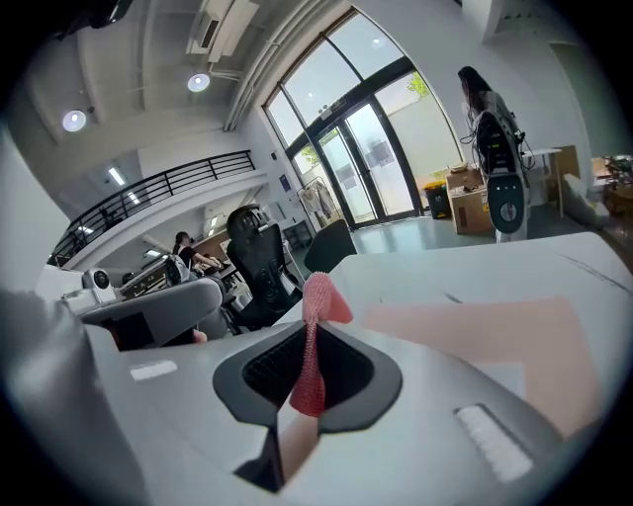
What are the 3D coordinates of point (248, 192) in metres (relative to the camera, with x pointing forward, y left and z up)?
(5.181, 2.439, 2.150)

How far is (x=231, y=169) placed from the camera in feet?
12.881

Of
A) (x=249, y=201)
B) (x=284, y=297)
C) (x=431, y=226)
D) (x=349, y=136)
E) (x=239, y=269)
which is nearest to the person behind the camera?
(x=239, y=269)

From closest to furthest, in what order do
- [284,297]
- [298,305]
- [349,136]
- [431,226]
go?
[298,305] < [284,297] < [431,226] < [349,136]

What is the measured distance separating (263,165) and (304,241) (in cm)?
264.7

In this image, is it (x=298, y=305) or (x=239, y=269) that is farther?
(x=239, y=269)

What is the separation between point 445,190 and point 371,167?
141.5 centimetres

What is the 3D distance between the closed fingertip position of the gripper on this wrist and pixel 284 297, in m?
0.966

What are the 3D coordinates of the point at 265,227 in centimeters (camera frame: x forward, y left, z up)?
(91.2, 30.3, 13.6)

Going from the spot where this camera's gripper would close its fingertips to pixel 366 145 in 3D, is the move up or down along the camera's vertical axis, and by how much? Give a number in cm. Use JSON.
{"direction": "up", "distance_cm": 201.6}

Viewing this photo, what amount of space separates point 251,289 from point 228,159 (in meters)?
4.774

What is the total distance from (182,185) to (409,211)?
5410 mm

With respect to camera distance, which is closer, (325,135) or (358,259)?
(358,259)

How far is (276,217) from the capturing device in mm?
4738

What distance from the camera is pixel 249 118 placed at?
3.425m

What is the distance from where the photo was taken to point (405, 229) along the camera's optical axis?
2296mm

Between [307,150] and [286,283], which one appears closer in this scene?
[286,283]

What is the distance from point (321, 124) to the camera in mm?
2660

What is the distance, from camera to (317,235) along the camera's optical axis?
3.065 feet

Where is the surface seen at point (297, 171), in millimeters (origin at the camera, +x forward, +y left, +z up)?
(3782, 450, 2111)

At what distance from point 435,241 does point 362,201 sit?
6.081 ft

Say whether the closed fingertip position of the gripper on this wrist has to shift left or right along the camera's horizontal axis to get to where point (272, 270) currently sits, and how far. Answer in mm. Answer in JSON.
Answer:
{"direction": "left", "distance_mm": 290}

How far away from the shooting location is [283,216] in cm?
465.9

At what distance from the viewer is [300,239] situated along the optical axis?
4479mm

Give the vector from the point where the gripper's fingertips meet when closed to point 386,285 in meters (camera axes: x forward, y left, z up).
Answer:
(0.194, -0.162, -0.024)

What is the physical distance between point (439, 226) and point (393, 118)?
1943mm

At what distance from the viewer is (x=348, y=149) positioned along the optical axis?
8.806 feet
